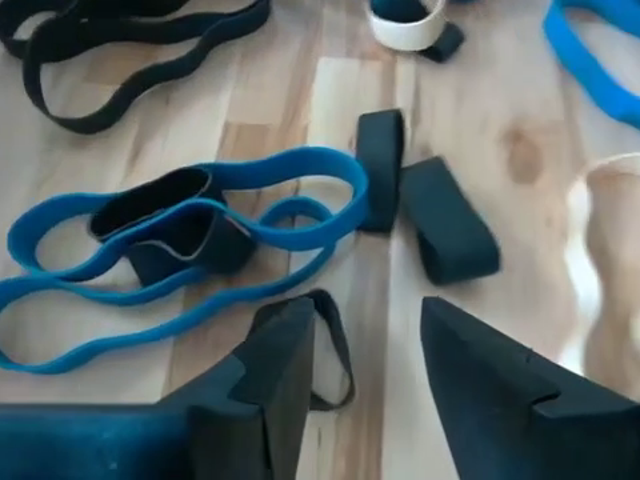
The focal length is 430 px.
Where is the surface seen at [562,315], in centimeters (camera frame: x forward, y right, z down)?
(17.9, 10.3, 3.2)

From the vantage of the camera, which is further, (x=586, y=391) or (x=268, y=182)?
(x=268, y=182)

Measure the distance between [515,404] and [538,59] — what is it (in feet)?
0.77

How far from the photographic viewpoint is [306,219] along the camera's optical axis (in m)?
0.20

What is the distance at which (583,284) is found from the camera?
180 mm

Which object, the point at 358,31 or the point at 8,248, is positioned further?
the point at 358,31

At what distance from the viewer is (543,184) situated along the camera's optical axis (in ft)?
0.67

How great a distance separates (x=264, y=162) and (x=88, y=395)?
119 mm

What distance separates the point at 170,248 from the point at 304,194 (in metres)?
0.07

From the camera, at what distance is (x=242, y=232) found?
0.551ft

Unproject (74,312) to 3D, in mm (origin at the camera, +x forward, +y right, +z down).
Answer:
(185, -104, 31)

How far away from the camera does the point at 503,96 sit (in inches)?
8.91

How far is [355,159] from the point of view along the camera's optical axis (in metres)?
0.20

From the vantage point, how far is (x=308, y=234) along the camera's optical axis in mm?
167

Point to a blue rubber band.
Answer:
(171, 254)

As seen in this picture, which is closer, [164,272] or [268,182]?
[164,272]

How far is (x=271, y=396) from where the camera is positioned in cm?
6.0

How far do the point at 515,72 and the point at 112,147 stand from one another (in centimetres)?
21.6
